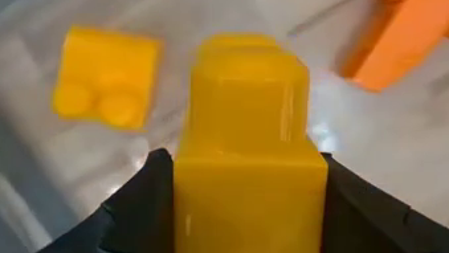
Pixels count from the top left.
If this image had been mistakenly mirrored left-to-right, on which side of the small yellow block located at column 111, row 58 would the curved orange plastic block located at column 408, row 27 appear, right or left? -> left
With the camera looking straight north, which compass direction, east or west, leads from the curved orange plastic block located at column 408, row 27 toward the small yellow block located at column 111, row 58? -> west
